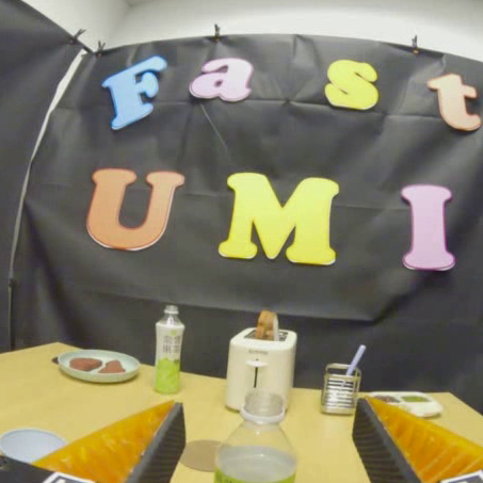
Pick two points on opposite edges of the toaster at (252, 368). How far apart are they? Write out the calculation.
True size ≈ 12.5 cm
Edges: (226, 367), (293, 372)
Apparent size = √((293 − 226)² + (372 − 367)²) = 67 px
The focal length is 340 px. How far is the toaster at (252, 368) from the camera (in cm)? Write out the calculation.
Distance = focal length × true size / apparent size = 340 × 12.5 / 67 = 63.4 cm
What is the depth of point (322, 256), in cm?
91.6
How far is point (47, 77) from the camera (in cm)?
90.2
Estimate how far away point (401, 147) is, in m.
0.923
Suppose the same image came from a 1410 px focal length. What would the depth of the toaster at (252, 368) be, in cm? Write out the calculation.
Distance = focal length × true size / apparent size = 1410 × 12.5 / 67 = 263.1 cm
